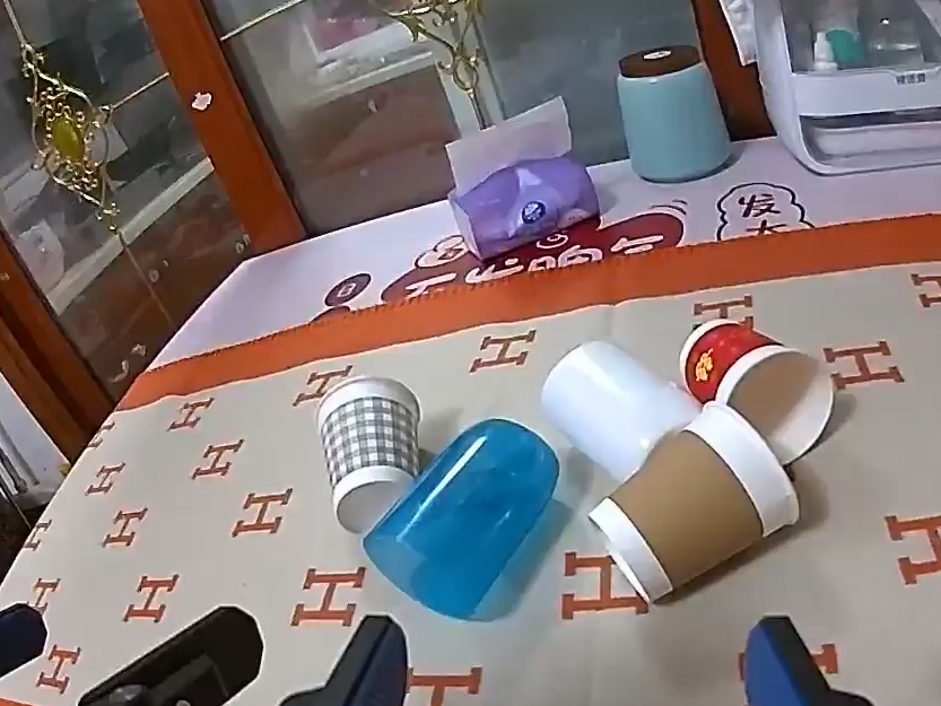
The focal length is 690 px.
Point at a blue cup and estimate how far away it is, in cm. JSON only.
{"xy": [456, 529], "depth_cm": 35.0}
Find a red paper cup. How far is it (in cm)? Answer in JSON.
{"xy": [776, 386], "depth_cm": 36.2}
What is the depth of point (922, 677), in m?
0.267
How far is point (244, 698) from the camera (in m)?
0.352
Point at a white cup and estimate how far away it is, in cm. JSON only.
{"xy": [601, 397], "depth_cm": 38.5}
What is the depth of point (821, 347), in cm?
44.4
